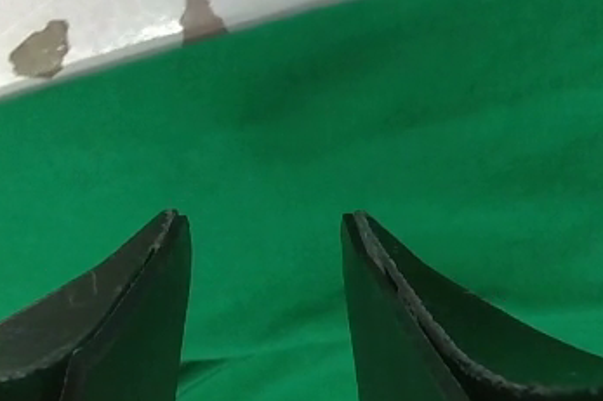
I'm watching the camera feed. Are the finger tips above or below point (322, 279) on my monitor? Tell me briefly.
In the camera image, the finger tips are above point (322, 279).
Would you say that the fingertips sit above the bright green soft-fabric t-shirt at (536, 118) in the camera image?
No.
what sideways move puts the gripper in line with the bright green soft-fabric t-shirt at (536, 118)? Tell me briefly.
6.5 cm to the right, approximately.
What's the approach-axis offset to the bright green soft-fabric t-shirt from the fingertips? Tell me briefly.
Roughly 2.6 cm ahead of the tips.
